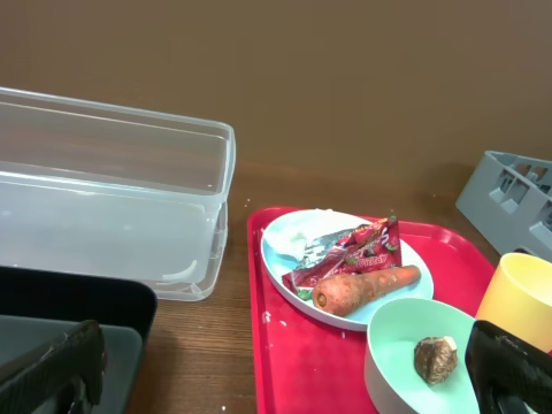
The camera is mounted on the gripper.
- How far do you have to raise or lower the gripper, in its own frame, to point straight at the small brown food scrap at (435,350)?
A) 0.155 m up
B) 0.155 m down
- B)
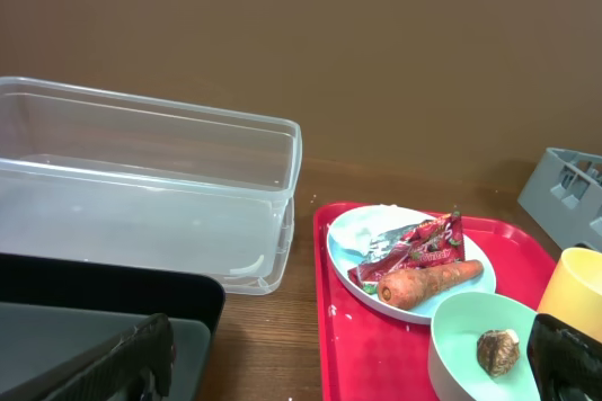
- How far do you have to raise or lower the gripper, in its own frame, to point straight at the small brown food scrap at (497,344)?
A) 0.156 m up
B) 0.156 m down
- B)
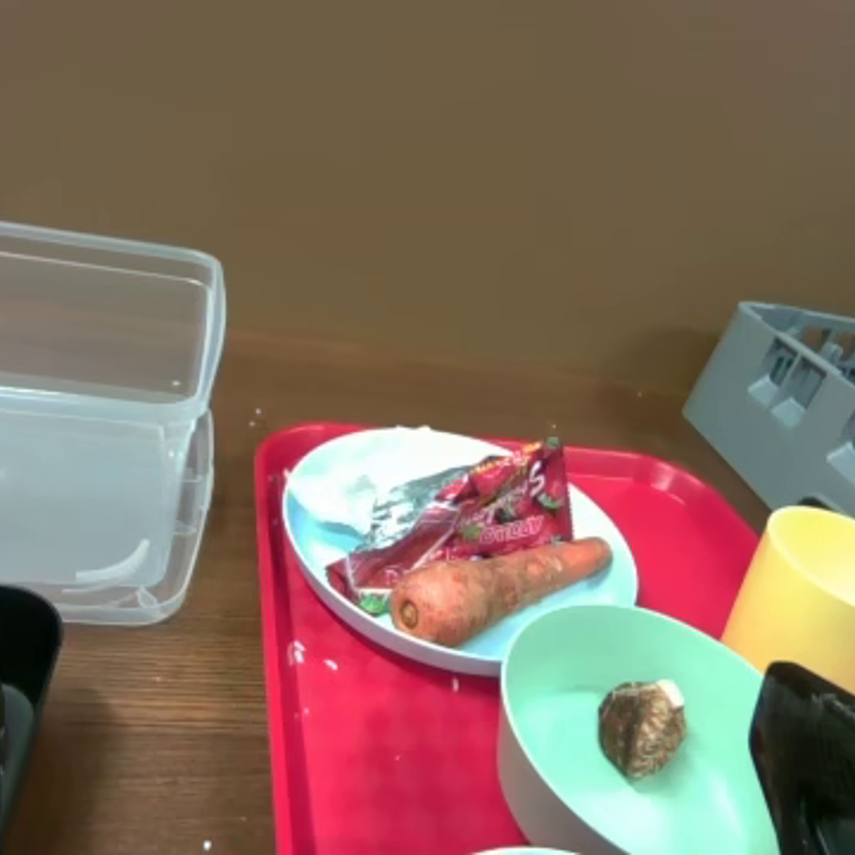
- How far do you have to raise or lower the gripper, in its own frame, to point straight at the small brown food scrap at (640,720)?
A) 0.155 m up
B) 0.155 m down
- B)
